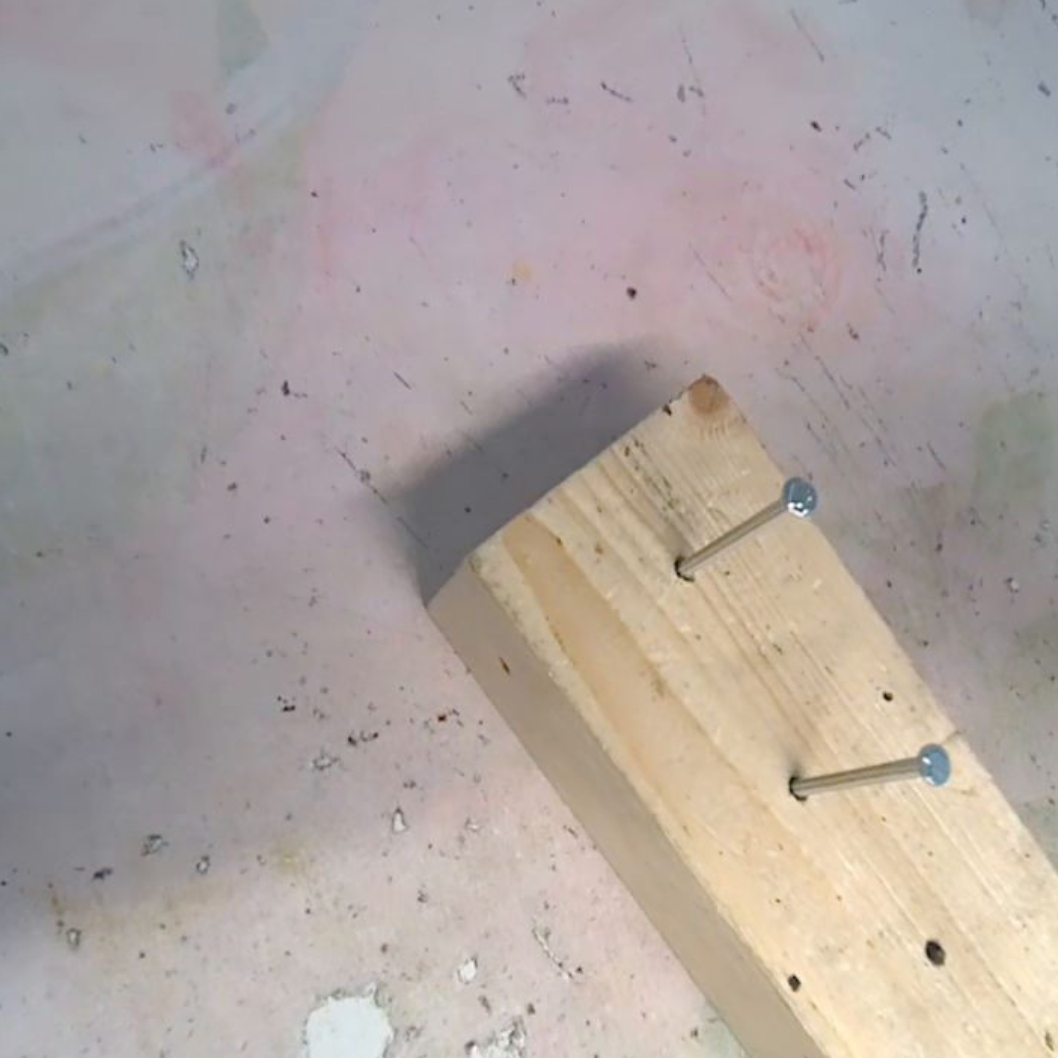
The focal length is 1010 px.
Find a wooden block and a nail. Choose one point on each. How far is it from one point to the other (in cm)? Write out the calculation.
Wooden block: at (903, 963), depth ≈ 22.6 cm
Nail: at (923, 763), depth ≈ 21.4 cm
Difference in the image plane ≈ 4.3 cm
Depth difference = 22.6 − 21.4 = 1.2 cm
Distance = √(difference in the image plane² + depth difference²) = √(4.3² + 1.2²) = 4.5 cm
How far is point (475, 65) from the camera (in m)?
0.28
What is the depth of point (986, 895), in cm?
23.8
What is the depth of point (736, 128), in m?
0.31
